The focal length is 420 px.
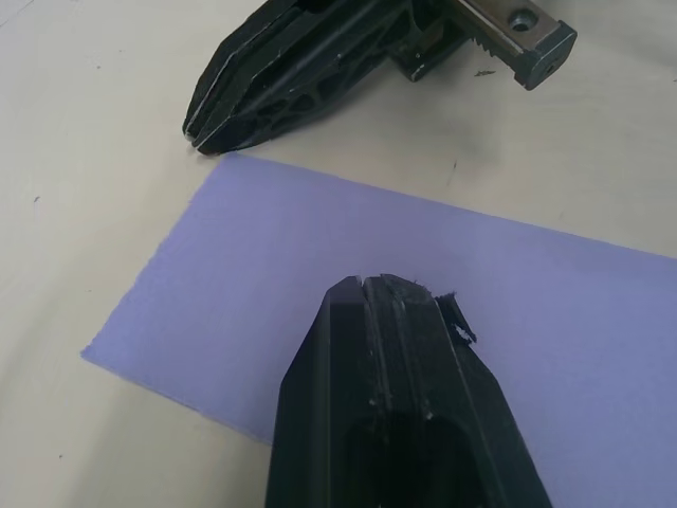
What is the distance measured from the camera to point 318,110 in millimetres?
131

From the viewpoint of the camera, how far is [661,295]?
0.316 feet

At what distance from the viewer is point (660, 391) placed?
85mm

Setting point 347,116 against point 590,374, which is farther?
point 347,116

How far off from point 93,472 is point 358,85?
131mm

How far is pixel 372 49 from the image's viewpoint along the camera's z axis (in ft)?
0.381

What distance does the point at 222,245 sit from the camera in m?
0.113

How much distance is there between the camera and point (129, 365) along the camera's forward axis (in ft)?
0.313

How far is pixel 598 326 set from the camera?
0.093m

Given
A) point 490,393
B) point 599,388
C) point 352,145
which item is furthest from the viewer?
point 352,145

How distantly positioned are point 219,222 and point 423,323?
71mm

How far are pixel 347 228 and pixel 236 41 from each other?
5.9 centimetres

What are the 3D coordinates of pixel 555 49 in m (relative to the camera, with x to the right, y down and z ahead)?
(0.053, -0.050, 0.101)

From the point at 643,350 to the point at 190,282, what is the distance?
106 mm

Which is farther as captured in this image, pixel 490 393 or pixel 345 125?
pixel 345 125

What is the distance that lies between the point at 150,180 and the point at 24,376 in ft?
0.206

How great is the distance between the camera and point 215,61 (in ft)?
0.384

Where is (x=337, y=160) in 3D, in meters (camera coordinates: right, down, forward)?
(0.000, -0.028, 0.128)

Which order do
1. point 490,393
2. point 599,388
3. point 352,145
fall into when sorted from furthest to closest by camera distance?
point 352,145
point 599,388
point 490,393

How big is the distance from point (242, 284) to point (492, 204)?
7.1 centimetres

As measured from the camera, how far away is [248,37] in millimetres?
111

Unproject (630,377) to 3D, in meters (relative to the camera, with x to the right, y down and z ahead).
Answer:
(0.061, 0.026, 0.086)

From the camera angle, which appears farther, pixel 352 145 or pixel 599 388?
pixel 352 145
